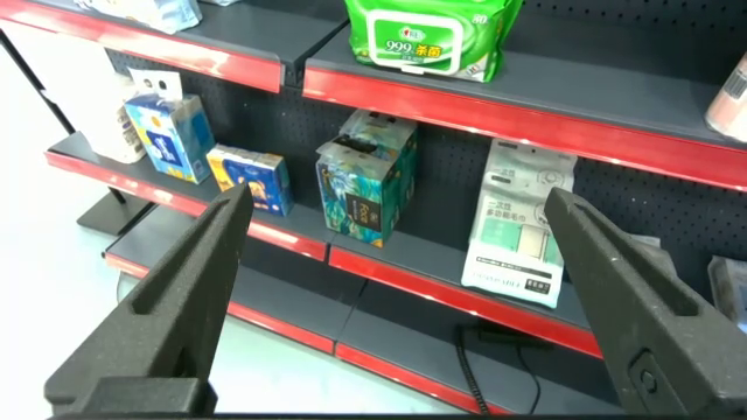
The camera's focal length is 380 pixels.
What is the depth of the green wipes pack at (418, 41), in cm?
45.0
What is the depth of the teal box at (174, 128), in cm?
77.2
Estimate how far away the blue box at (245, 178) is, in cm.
75.0
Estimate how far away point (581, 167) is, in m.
0.744
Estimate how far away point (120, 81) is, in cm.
83.1
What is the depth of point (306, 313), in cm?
101.4
